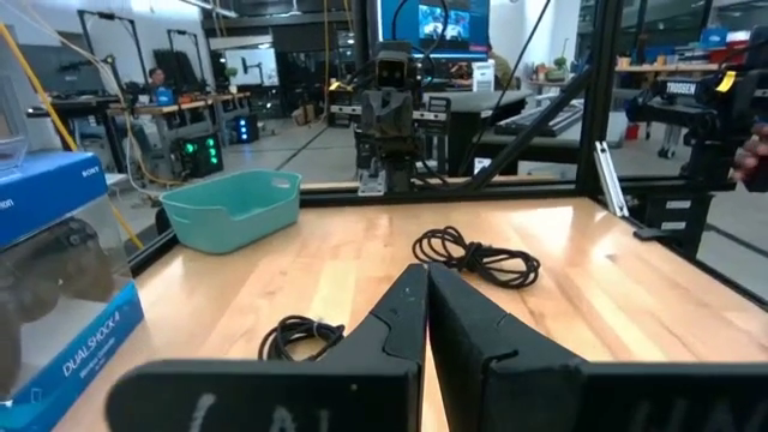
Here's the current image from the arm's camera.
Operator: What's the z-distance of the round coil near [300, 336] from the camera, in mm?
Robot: 372
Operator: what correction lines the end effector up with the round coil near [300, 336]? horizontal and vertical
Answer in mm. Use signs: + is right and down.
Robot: -94, 177
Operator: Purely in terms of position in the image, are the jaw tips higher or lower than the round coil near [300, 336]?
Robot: higher
